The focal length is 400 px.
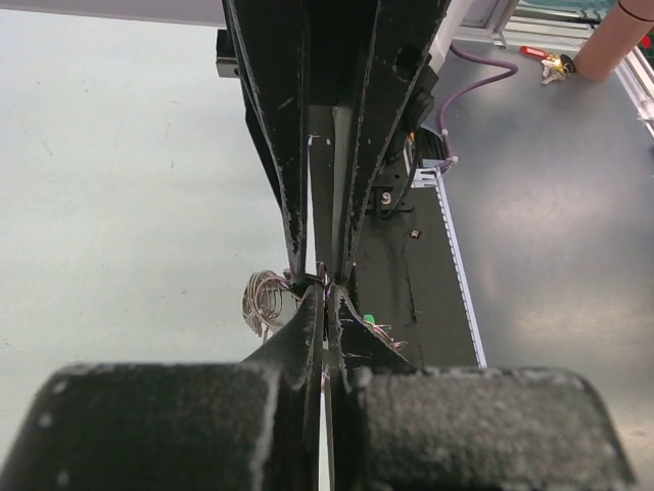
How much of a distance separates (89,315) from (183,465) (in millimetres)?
410

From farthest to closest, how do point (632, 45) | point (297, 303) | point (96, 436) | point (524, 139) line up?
point (632, 45) → point (524, 139) → point (297, 303) → point (96, 436)

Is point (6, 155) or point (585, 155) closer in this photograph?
point (6, 155)

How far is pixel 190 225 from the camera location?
1.428 feet

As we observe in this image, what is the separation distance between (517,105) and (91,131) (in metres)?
0.598

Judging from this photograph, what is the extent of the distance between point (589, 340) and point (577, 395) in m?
0.490

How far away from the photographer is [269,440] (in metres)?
0.036

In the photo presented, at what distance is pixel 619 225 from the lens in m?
0.524

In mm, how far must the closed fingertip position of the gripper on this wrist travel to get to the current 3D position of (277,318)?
42

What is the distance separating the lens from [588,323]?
1.464 ft

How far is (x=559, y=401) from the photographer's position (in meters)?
0.033

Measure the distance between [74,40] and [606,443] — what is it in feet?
2.324

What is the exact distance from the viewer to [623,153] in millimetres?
594

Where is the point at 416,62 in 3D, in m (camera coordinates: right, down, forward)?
(0.026, -0.055, 0.119)

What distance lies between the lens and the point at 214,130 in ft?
1.654

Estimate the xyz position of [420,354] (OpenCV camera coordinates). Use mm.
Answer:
(90, 106, 399)

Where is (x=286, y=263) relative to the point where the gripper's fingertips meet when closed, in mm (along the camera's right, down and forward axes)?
(-45, -2, 280)

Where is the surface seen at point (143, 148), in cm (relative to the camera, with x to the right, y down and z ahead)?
(-22.4, -11.9, 47.6)

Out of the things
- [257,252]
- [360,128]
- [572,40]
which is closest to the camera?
[360,128]

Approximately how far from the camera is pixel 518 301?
447 mm

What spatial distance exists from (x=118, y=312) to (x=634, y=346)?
1.797 feet

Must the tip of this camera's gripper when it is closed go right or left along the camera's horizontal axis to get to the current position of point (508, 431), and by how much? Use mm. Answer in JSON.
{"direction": "right", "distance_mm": 16}

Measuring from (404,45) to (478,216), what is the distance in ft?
1.365

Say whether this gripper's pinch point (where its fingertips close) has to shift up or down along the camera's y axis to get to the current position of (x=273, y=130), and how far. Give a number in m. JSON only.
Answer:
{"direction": "up", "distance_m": 0.054}

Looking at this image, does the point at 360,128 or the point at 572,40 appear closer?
the point at 360,128

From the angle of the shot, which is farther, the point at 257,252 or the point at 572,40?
the point at 572,40

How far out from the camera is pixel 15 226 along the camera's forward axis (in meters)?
0.406
